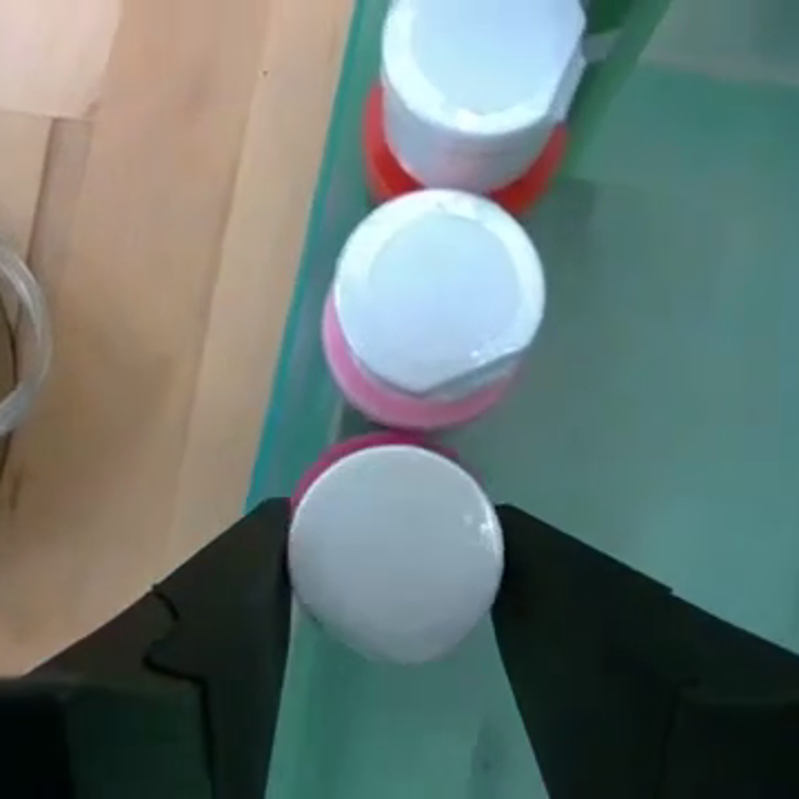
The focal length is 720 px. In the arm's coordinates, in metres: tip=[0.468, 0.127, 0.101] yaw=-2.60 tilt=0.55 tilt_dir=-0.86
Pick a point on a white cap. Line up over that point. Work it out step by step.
White cap: at (398, 551)
Going straight down, the gripper lands at: (390, 532)
Gap right in the picture ≈ 0.002 m
Gap up in the picture ≈ -0.003 m
Picture right, in the arm's axes = (cos(yaw), sin(yaw)) = (cos(-2.60), sin(-2.60)) = (-0.857, -0.516)
Picture up, in the arm's axes = (-sin(yaw), cos(yaw)) = (0.516, -0.857)
Move = gap right × picture right + gap up × picture up = 0.002 × (-0.857, -0.516) + (-0.003) × (0.516, -0.857) = (-0.003, 0.002) m
Goal = tip + move = (0.468, 0.127) + (-0.003, 0.002) = (0.465, 0.129) m
Distance to move = √((-0.003)² + 0.002²) = 0.004 m
Lined up before the move (within 0.02 m)? 0.004 < 0.02, so yes
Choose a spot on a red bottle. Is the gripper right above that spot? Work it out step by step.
Red bottle: at (480, 89)
Going straight down, the gripper lands at: (390, 532)
Gap right in the picture ≈ 0.014 m
Gap up in the picture ≈ 0.054 m
Picture right, in the arm's axes = (cos(yaw), sin(yaw)) = (cos(-2.60), sin(-2.60)) = (-0.857, -0.516)
Picture up, in the arm's axes = (-sin(yaw), cos(yaw)) = (0.516, -0.857)
Move = gap right × picture right + gap up × picture up = 0.014 × (-0.857, -0.516) + 0.054 × (0.516, -0.857) = (0.016, -0.054) m
Goal = tip + move = (0.468, 0.127) + (0.016, -0.054) = (0.484, 0.073) m
Distance to move = √(0.016² + (-0.054)²) = 0.056 m
Lined up (within 0.02 m)? 0.056 ≥ 0.02, so no
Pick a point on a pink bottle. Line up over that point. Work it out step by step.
Pink bottle: at (433, 300)
Going straight down, the gripper lands at: (390, 532)
Gap right in the picture ≈ 0.007 m
Gap up in the picture ≈ 0.027 m
Picture right, in the arm's axes = (cos(yaw), sin(yaw)) = (cos(-2.60), sin(-2.60)) = (-0.857, -0.516)
Picture up, in the arm's axes = (-sin(yaw), cos(yaw)) = (0.516, -0.857)
Move = gap right × picture right + gap up × picture up = 0.007 × (-0.857, -0.516) + 0.027 × (0.516, -0.857) = (0.008, -0.027) m
Goal = tip + move = (0.468, 0.127) + (0.008, -0.027) = (0.476, 0.100) m
Distance to move = √(0.008² + (-0.027)²) = 0.028 m
Lined up before the move (within 0.02 m)? 0.028 ≥ 0.02, so no
